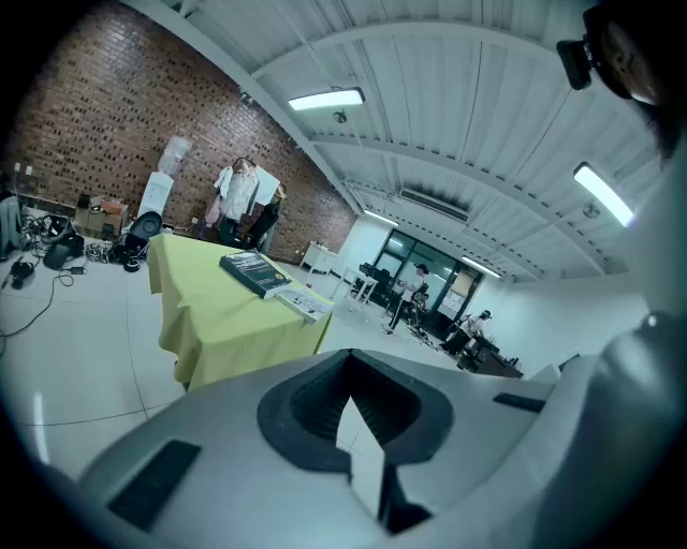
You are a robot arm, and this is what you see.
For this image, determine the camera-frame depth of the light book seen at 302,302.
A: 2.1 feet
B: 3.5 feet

A

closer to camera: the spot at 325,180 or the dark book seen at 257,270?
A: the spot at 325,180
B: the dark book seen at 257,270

B

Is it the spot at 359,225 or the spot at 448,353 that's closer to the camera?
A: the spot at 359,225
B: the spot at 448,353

B

